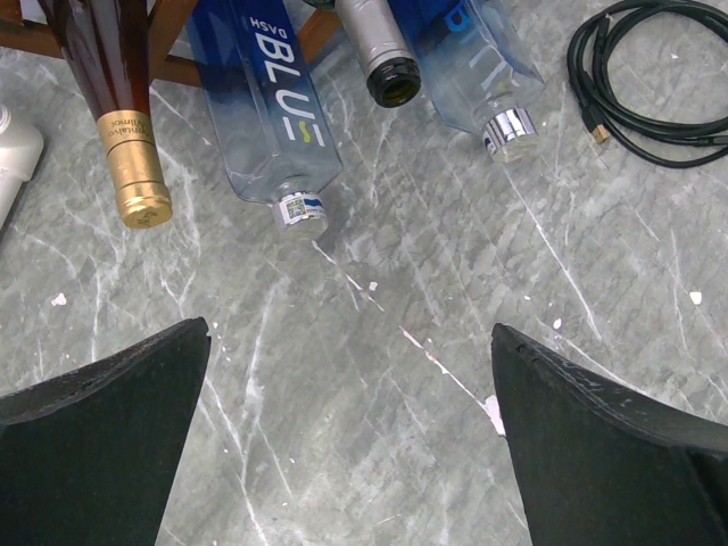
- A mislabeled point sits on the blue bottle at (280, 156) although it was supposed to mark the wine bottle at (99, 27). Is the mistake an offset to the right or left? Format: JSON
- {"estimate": "right"}
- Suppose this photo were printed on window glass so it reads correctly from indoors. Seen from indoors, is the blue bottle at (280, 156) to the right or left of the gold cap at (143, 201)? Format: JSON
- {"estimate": "right"}
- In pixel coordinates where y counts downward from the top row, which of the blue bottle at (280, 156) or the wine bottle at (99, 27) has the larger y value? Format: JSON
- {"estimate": "the blue bottle"}
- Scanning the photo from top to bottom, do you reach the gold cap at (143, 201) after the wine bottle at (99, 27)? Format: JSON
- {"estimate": "yes"}
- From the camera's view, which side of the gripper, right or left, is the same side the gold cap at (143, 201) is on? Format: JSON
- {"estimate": "left"}
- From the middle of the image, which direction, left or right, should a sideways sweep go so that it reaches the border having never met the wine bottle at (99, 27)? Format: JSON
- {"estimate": "right"}
